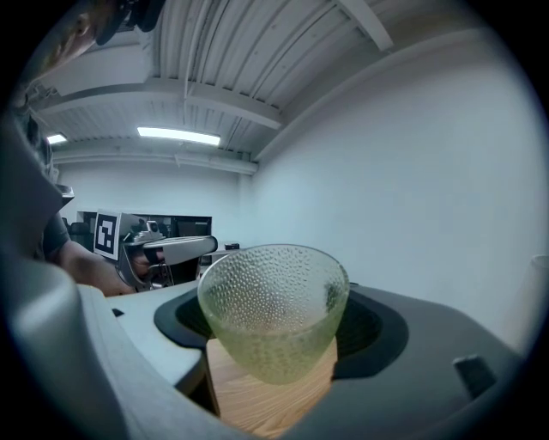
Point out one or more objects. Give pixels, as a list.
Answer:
- cup (274, 305)

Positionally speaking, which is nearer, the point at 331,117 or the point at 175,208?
the point at 331,117

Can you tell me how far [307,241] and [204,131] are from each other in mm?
2481

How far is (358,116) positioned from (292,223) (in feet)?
4.105

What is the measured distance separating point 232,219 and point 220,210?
34.1cm

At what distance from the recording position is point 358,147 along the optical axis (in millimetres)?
836

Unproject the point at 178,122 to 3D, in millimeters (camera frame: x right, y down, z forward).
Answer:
(-1565, -1545, 1590)

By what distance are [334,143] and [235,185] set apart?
7.866 ft

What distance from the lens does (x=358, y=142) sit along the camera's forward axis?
828 millimetres

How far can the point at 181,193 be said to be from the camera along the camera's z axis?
2.389 m

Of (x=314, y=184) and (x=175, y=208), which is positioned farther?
(x=175, y=208)

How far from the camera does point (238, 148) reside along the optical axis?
2.606 m

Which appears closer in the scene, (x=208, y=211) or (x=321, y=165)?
(x=321, y=165)

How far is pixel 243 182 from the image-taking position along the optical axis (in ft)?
8.987

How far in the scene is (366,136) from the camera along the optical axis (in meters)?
0.764

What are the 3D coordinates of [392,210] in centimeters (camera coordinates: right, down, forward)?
(76.0, -3.9, 66.8)

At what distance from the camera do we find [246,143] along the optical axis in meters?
2.429

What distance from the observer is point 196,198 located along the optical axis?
2.544m
